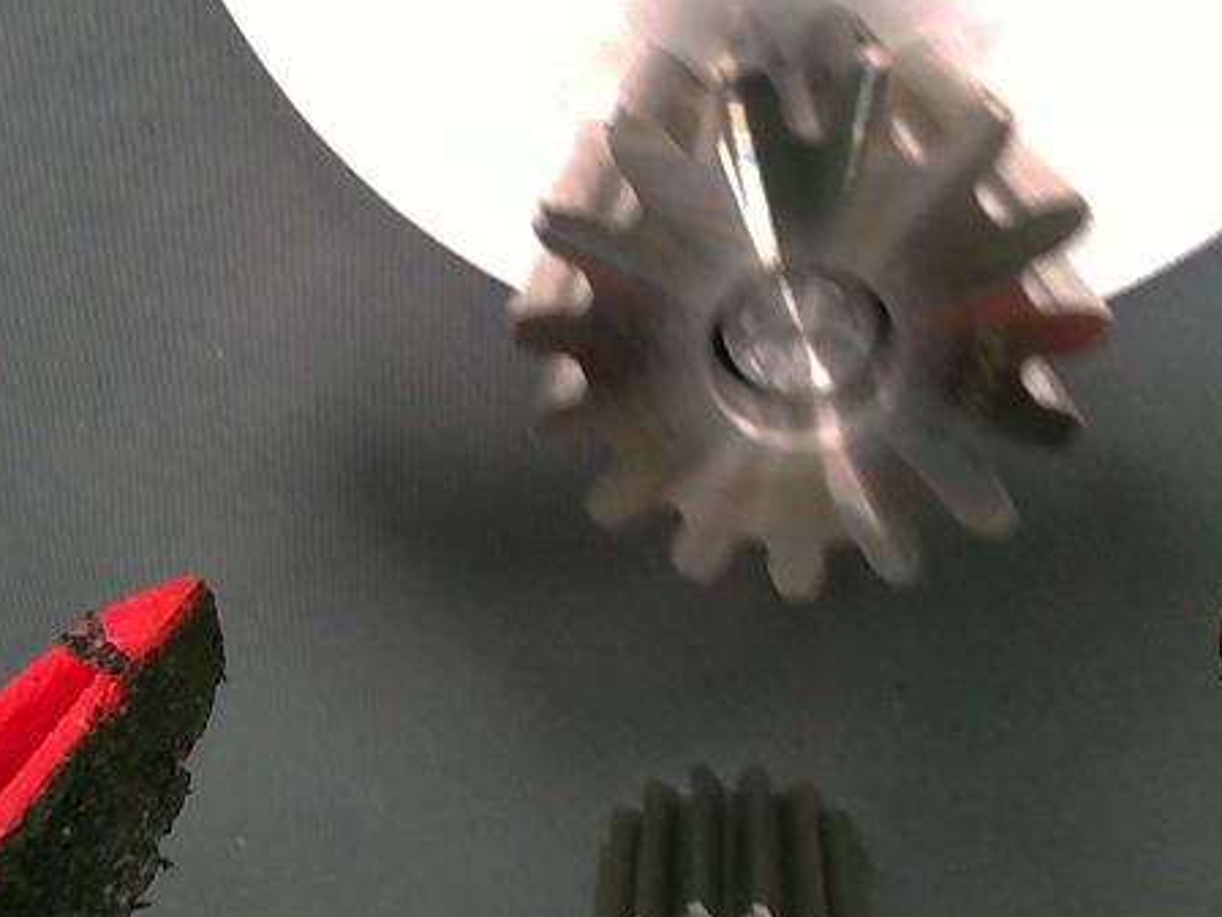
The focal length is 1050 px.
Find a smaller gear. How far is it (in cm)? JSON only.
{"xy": [733, 899], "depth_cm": 15.1}
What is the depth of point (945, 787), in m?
0.166
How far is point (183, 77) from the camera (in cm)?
11.6
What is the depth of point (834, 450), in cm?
9.9
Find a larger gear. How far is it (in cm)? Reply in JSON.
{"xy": [806, 357], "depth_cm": 9.6}
